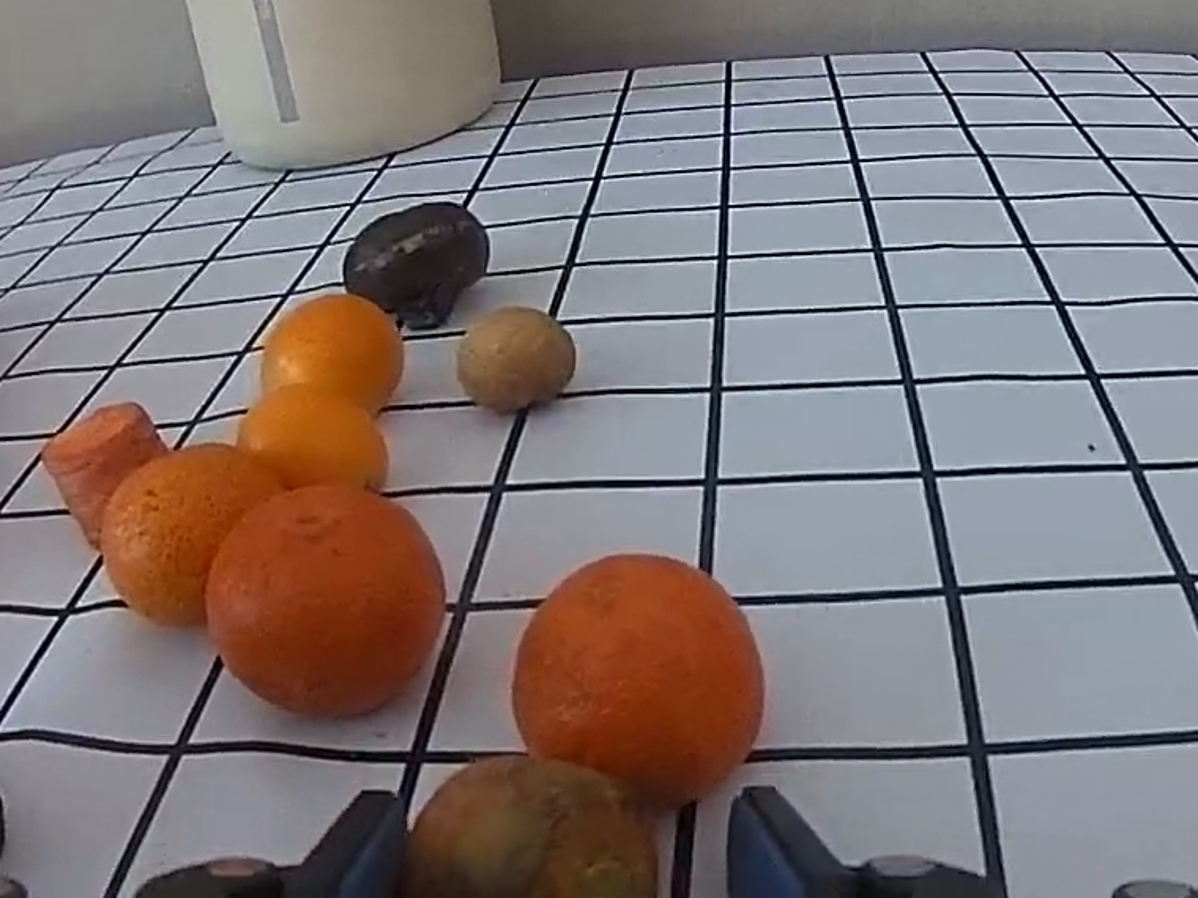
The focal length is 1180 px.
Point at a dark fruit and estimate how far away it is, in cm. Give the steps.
Position in the image: (420, 257)
Endpoints: (372, 222), (462, 294)
Size in pixels = √((462 − 372)² + (294 − 222)²) = 115 px
Real size ≈ 3.2 cm
Depth = focal length × real size / size in pixels = 1180 × 3.2 / 115 = 32.8 cm
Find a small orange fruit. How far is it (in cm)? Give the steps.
Position in the image: (174, 514)
Endpoints: (129, 605), (224, 445)
Size in pixels = √((224 − 129)² + (605 − 445)²) = 186 px
Real size ≈ 3.6 cm
Depth = focal length × real size / size in pixels = 1180 × 3.6 / 186 = 22.8 cm
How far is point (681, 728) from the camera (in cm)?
16.3
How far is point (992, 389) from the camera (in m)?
0.262
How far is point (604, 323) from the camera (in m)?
0.316
